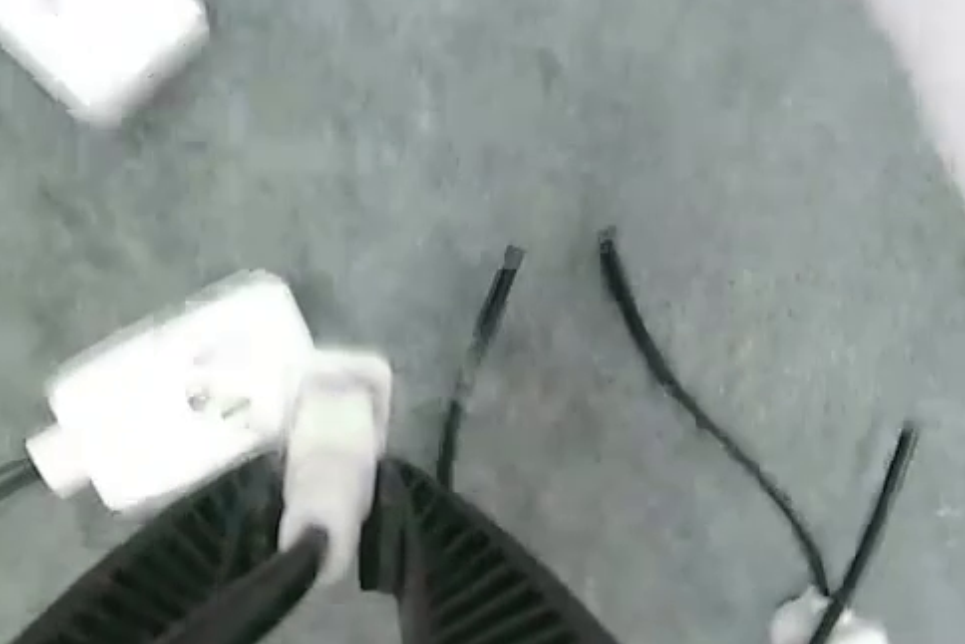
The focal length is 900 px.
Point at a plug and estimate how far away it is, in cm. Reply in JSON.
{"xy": [180, 397], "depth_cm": 18.3}
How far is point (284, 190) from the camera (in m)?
0.208
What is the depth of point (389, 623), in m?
0.229
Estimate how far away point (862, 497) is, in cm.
30.5
